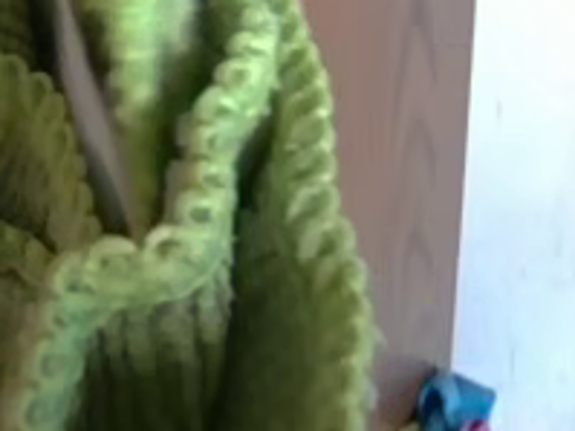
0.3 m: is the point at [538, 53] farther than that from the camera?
Yes
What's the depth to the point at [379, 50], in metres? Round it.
0.50 m
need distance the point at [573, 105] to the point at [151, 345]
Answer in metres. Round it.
0.66 m
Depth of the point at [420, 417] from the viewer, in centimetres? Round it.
87 cm
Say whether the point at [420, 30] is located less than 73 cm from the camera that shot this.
Yes
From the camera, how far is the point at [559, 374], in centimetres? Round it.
97 cm
